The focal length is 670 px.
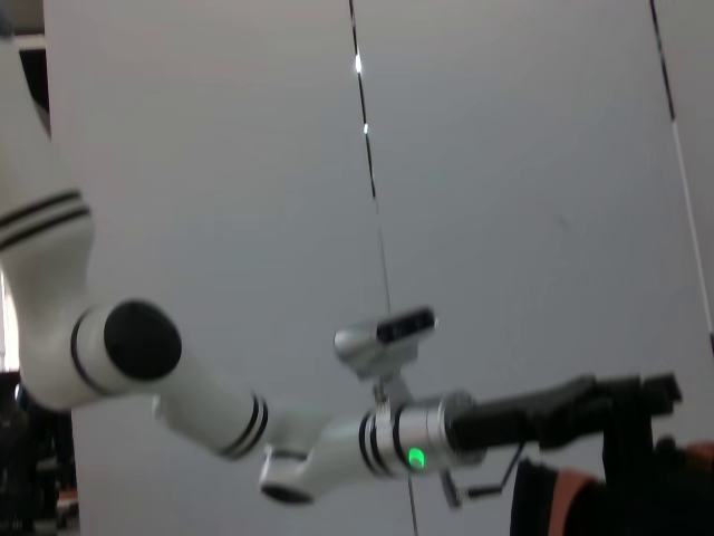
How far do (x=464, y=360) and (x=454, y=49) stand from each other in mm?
416

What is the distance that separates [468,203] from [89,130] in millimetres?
488

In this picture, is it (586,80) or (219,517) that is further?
(586,80)

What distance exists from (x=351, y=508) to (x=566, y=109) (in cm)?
58.5

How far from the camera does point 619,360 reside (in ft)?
2.81

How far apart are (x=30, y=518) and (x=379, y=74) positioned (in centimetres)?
280.0

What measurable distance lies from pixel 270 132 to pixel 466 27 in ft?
1.00

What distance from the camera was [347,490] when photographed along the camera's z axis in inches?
32.33

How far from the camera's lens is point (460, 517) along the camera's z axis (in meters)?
0.82

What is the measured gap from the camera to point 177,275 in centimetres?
84.1

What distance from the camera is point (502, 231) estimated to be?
87.8 cm

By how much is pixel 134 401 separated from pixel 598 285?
0.60 metres

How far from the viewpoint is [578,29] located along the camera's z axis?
931 millimetres

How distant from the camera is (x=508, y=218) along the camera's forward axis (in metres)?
0.88

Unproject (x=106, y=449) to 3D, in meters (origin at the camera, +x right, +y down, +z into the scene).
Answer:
(-0.307, 0.214, 0.811)

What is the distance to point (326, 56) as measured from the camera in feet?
2.94

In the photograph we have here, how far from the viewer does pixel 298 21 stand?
900mm

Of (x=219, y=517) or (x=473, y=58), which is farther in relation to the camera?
(x=473, y=58)

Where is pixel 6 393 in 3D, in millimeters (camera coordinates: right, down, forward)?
(-1215, 421, 2313)

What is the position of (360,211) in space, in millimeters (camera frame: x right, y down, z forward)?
(-5, -75, 870)
